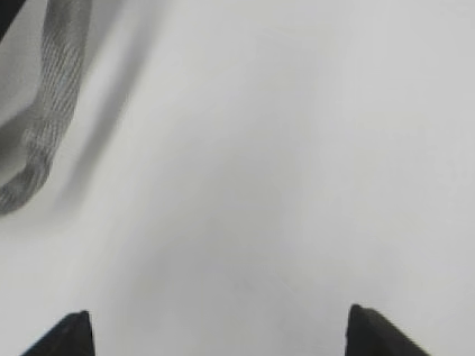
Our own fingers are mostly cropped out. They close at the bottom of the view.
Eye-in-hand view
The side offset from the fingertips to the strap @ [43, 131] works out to 95 millimetres left.
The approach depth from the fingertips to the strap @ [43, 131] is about 206 millimetres.
